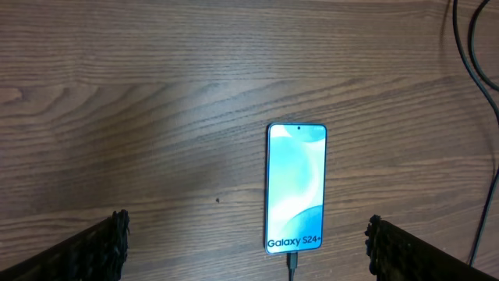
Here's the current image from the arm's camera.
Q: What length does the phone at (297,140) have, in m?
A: close to 0.16 m
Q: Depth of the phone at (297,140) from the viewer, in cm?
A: It's roughly 30 cm from the lens.
